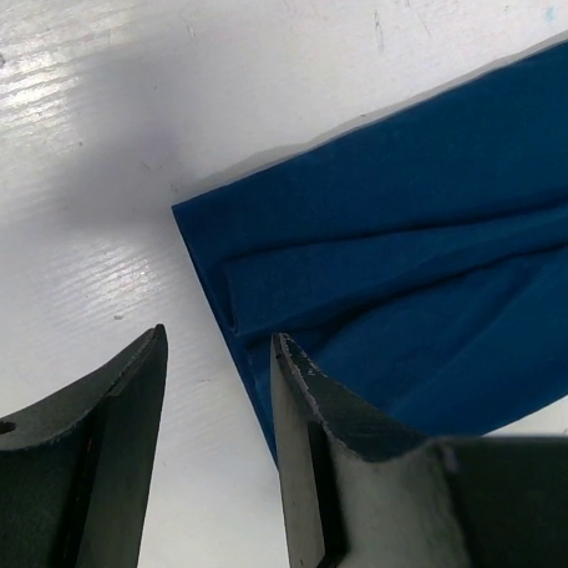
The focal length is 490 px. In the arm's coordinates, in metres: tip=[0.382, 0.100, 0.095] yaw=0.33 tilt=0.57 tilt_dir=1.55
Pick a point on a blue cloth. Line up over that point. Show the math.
Blue cloth: at (445, 253)
Where the gripper would land: (186, 261)
Error right in the picture ≈ 0.131 m
Error up in the picture ≈ 0.000 m
Picture right, in the arm's axes = (cos(yaw), sin(yaw)) = (cos(0.33), sin(0.33)) = (0.946, 0.324)
Picture up, in the arm's axes = (-sin(yaw), cos(yaw)) = (-0.324, 0.946)
Move = error right × picture right + error up × picture up = 0.131 × (0.946, 0.324) + 0.000 × (-0.324, 0.946) = (0.124, 0.042) m
New position = tip + move = (0.382, 0.100) + (0.124, 0.042) = (0.506, 0.142) m
Distance to move = √(0.124² + 0.042²) = 0.131 m
Lined up before moving (within 0.02 m)? 0.131 ≥ 0.02, so no
